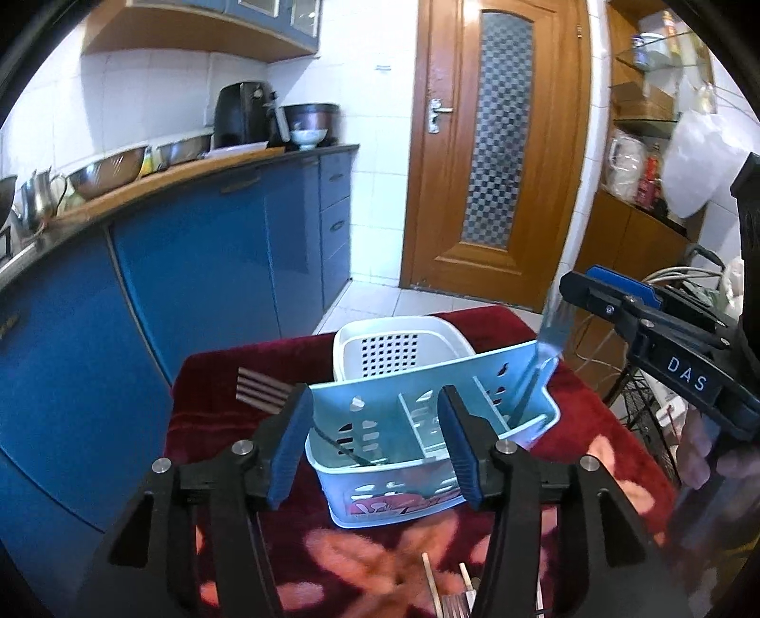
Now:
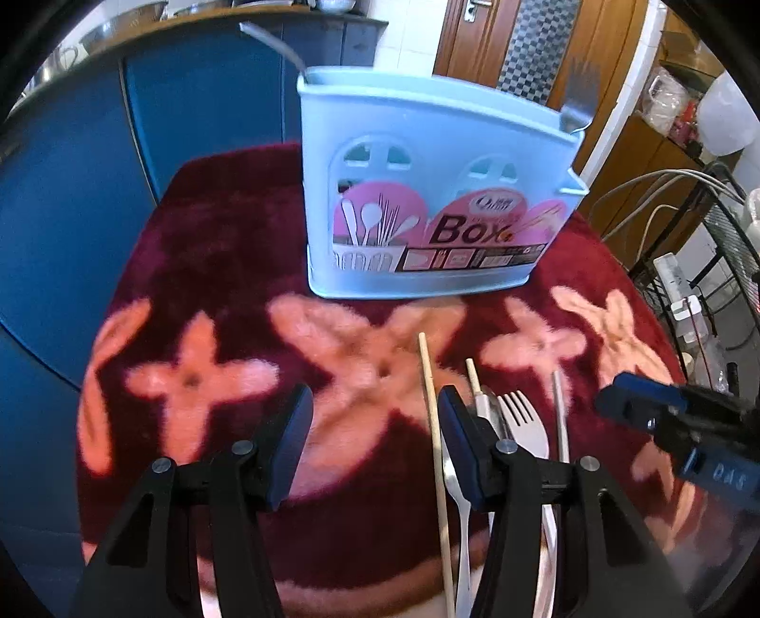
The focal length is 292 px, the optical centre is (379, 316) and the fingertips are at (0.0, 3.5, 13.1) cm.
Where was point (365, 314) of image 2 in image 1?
[380, 542]
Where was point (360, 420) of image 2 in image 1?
[386, 614]
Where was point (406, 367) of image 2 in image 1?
[415, 576]
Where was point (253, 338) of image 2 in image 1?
[297, 565]
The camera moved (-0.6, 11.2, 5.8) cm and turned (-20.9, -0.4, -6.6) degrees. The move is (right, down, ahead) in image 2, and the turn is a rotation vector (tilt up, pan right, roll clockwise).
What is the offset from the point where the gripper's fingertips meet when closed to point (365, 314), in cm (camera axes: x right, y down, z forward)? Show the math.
Match in image 1: (380, 542)
Lens distortion: too large to triangulate
Estimated depth ≈ 19.4 cm
Right of the camera = (x - centre x) * depth / focal length = (365 - 379) * 19.4 / 292 = -0.9 cm
Down from the camera = (y - centre y) * depth / focal length = (314 - 316) * 19.4 / 292 = -0.1 cm
From the fingertips = (right, down, depth) - fingertips = (-0.9, -0.1, 19.4) - (0.0, 3.5, 13.1) = (-0.9, -3.6, 6.3) cm
Is that point where the fingertips would close? no
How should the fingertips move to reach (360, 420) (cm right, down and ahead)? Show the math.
Match in image 1: (386, 614)
Lens distortion: too large to triangulate
Estimated depth ≈ 15.1 cm
Right of the camera ≈ -1.0 cm
Down from the camera ≈ 5.6 cm
From the fingertips = (right, down, depth) - fingertips = (-1.0, 5.6, 15.1) - (0.0, 3.5, 13.1) = (-1.0, 2.1, 2.0) cm
Is that point where the fingertips would close? no
